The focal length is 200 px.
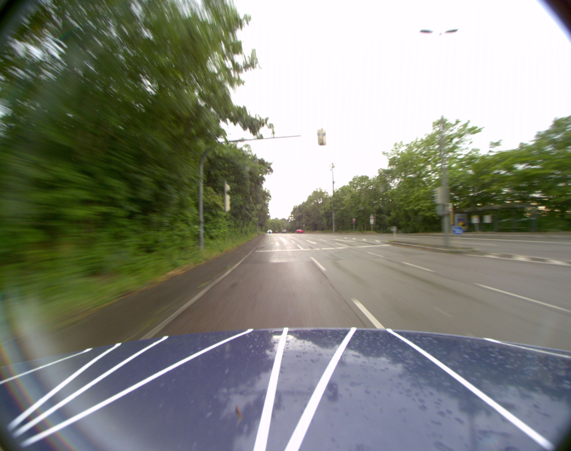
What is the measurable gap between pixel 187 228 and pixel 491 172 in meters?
28.3

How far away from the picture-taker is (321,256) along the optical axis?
9.15 meters

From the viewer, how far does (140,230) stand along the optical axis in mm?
6720

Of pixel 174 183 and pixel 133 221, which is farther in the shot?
pixel 133 221

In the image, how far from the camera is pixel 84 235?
17.9 feet

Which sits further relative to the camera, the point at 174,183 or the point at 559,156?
the point at 559,156

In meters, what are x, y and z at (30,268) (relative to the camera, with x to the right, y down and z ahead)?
(-4.69, 0.74, 3.68)

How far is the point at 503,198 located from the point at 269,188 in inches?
1401

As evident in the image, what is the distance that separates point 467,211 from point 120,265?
103 ft

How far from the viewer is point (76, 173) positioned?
4.50 m

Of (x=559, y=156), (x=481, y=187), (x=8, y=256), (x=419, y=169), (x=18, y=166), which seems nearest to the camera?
(x=8, y=256)

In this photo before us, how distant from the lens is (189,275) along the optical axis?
6.65 metres

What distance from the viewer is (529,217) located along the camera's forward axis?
18.7 metres

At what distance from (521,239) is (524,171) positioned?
7.96 metres

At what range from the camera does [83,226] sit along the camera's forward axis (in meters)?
5.03

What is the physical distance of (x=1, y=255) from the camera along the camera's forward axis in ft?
10.7

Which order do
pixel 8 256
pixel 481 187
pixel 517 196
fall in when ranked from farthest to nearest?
1. pixel 481 187
2. pixel 517 196
3. pixel 8 256

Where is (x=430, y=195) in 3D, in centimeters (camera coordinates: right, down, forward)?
(1888, -425, 2628)

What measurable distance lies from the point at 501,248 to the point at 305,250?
9073 mm

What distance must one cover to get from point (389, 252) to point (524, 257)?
435 centimetres

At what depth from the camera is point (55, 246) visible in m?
4.12

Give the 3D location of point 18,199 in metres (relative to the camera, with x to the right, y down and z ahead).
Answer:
(-4.69, -0.50, 3.51)

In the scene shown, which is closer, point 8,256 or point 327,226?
point 8,256
